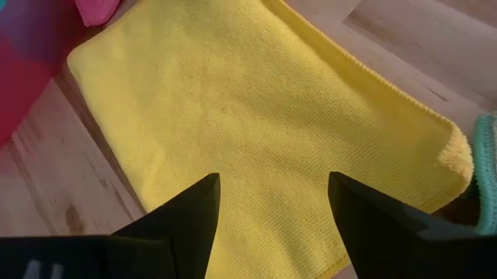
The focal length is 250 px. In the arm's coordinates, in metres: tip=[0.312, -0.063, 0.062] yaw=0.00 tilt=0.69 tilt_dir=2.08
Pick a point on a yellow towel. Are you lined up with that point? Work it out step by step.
Yellow towel: pixel (225, 92)
Where the gripper would land, going straight down: (306, 188)
Gap right in the image ~ -0.063 m
Gap up in the image ~ 0.079 m
Image right, in the arm's axes = (cos(yaw), sin(yaw)) = (cos(0.00), sin(0.00)) = (1.000, 0.000)
Image up, in the arm's axes = (-sin(yaw), cos(yaw)) = (0.000, 1.000)
Move = gap right * image right + gap up * image up = -0.063 * (1.000, 0.000) + 0.079 * (0.000, 1.000) = (-0.063, 0.079) m
New position = tip + move = (0.312, -0.063) + (-0.063, 0.079) = (0.249, 0.016) m
Length of the move = sqrt((-0.063)**2 + 0.079**2) = 0.101 m
Lined up (within 0.02 m)? 0.101 >= 0.02, so no
